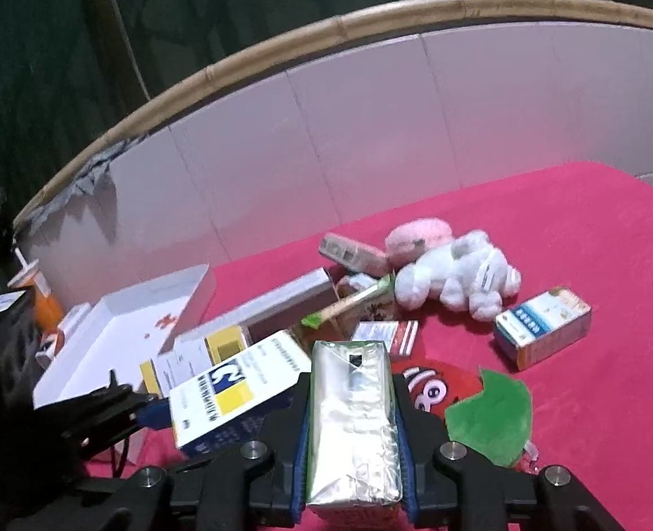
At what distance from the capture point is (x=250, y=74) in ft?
1.541

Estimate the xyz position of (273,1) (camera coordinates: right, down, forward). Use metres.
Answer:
(-0.117, -0.547, 0.567)

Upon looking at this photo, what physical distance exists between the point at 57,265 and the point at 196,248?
1.197 ft

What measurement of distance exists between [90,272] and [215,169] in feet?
1.187

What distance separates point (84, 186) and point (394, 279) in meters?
0.568

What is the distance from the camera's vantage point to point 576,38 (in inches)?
14.27

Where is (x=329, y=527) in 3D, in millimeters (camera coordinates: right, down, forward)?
(-1, 152, 163)

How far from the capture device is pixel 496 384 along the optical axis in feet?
0.460

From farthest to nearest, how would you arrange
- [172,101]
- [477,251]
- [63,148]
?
[63,148], [172,101], [477,251]

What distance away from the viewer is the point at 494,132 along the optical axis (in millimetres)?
457

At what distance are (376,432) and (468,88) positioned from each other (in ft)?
1.635

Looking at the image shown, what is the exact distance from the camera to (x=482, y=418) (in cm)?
12.7

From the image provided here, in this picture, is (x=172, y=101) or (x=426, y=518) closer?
(x=426, y=518)

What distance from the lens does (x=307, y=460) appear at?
3.18 inches

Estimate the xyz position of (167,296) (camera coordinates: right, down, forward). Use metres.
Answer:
(-0.257, 0.046, 0.521)

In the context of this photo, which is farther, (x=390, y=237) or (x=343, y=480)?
(x=390, y=237)

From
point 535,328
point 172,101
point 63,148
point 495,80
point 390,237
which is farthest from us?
point 63,148

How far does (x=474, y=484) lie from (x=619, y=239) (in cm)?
35.6

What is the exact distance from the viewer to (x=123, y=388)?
0.628ft

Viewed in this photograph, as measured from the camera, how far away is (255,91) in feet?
1.484

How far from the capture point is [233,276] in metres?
0.525

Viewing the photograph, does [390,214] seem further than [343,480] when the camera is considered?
Yes

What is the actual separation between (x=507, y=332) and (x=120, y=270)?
652 mm
